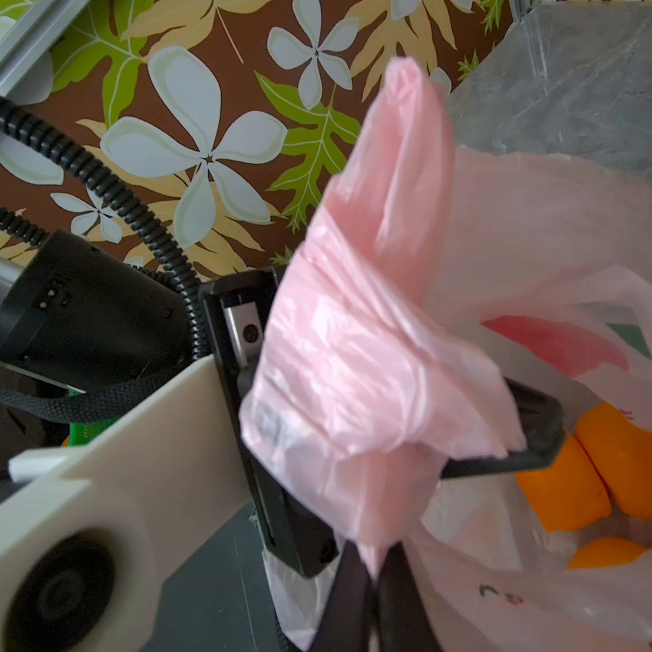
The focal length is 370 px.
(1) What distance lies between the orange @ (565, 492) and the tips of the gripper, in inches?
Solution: Roughly 8.5 inches.
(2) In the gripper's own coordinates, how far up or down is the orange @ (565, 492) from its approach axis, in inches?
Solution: Down: 4.8 inches.
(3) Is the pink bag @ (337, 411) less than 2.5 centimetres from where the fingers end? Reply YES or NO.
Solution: NO
